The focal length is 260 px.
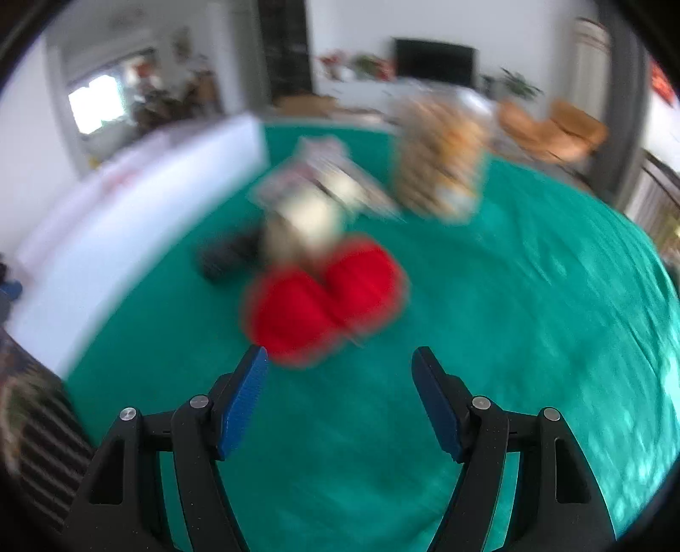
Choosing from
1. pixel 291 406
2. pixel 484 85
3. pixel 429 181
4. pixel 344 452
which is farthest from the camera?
pixel 484 85

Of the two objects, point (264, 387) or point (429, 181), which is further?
point (429, 181)

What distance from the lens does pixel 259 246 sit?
0.767 feet

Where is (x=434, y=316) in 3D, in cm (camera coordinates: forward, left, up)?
(19.4, -7.6, -2.7)

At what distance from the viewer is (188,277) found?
0.789ft

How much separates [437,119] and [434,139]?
0.022m

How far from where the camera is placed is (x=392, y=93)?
2.166 meters

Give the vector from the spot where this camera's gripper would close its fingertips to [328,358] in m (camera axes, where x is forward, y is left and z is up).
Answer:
(0.048, 0.007, -0.017)

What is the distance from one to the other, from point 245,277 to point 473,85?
9.363ft

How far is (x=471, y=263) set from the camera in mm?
227

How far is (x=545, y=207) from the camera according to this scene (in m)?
0.295

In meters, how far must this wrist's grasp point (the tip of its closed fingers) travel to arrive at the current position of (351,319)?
0.045

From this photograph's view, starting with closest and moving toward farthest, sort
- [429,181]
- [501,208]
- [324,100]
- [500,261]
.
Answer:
1. [500,261]
2. [429,181]
3. [501,208]
4. [324,100]

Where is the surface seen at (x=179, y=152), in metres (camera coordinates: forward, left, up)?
(0.271, 0.209, 0.172)

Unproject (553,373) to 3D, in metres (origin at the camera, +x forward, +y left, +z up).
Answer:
(0.145, -0.170, -0.073)

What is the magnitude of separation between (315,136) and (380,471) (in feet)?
1.838

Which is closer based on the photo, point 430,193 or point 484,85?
point 430,193

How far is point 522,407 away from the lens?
135mm

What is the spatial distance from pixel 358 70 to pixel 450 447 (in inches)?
125.55

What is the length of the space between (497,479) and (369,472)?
0.353 feet

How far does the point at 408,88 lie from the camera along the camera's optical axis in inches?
80.58

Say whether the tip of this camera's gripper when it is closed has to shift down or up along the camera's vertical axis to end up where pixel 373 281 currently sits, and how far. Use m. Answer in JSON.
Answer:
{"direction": "up", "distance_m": 0.037}

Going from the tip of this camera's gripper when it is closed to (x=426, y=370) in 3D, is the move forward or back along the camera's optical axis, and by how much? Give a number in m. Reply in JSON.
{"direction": "back", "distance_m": 0.039}

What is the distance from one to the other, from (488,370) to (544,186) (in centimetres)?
39.6

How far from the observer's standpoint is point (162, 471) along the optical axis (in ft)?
0.379

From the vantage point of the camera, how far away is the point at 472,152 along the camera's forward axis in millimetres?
224

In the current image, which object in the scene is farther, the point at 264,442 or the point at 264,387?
the point at 264,387
